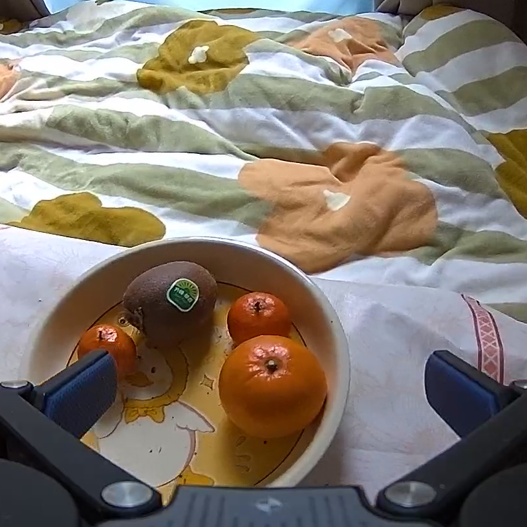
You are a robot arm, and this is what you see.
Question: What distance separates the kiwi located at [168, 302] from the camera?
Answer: Roughly 0.283 metres from the viewpoint.

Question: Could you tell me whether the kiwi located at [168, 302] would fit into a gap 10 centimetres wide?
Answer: yep

